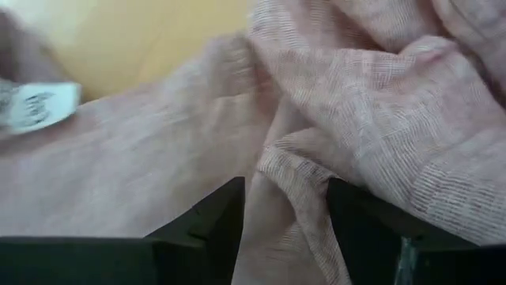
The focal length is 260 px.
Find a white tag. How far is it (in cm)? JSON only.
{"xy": [44, 102], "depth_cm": 14.9}
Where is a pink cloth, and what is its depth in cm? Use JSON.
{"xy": [346, 94], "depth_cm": 9.7}
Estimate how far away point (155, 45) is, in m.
0.161
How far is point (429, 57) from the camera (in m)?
0.099
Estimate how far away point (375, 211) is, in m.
0.071
